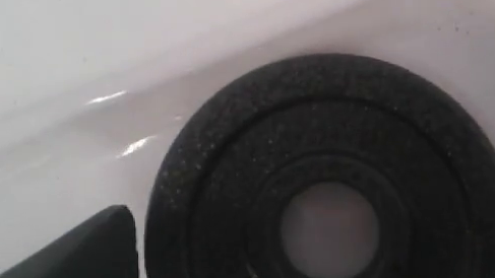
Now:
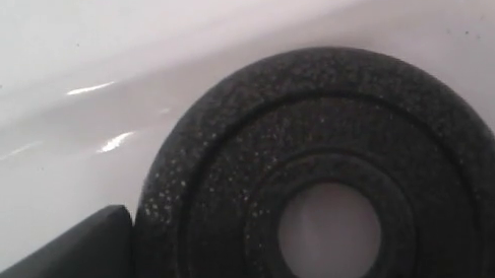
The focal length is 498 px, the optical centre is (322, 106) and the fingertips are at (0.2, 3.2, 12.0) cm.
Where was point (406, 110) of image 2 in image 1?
[393, 109]
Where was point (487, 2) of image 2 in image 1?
[475, 0]
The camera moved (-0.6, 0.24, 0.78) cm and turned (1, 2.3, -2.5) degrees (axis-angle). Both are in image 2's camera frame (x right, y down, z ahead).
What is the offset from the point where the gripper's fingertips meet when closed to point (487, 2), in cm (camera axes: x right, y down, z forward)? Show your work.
Match in image 1: (475, 0)
Lens distortion: small
Without the rotation = (475, 0) rotated by (-1, -2.3, 2.5) degrees = (457, 16)
Shift in x = 457 - 487 = -30 px
Pixels from centre = 457 - 322 = 135 px
Depth = (focal length × move right - pixels from centre × move ahead) / shift = (498 × (-0.6) - 135 × 0.78) / (-30) = (-298.8 - 105.3) / (-30) = -404.1 / (-30) = 13.5 cm
Right of the camera = (x - centre x) × depth / focal length = (487 - 322) × 13.5 / 498 = 4.5 cm
Down from the camera = (y - centre y) × depth / focal length = (2 - 106) × 13.5 / 498 = -2.8 cm
From the fingertips = (right, down, depth) - fingertips = (4.5, -2.8, 13.5) - (0.2, 3.2, 12.0) = (4.3, -6.0, 1.5) cm
Would closing now pinch that exact spot? no
